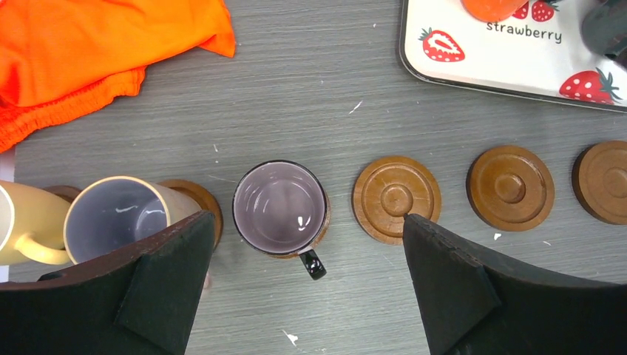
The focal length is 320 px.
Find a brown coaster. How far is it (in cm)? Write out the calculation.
Position in the image: (510, 188)
Endpoints: (466, 188), (554, 188)
Size in the image = 554 - 466 = 88 px
Real size ~ 11.2 cm
Distance from the camera = focal length * real size / size in the image = 320 * 11.2 / 88 = 40.7 cm
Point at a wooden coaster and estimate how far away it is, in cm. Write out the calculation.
Position in the image: (600, 170)
Endpoints: (599, 143), (599, 219)
Size in the image = 219 - 143 = 76 px
Real size ~ 9.8 cm
Distance from the camera = focal length * real size / size in the image = 320 * 9.8 / 76 = 41.3 cm
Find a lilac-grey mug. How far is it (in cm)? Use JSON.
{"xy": [279, 199], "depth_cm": 38.1}
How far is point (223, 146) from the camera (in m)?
0.400
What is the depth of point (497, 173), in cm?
40.2
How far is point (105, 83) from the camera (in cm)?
38.2
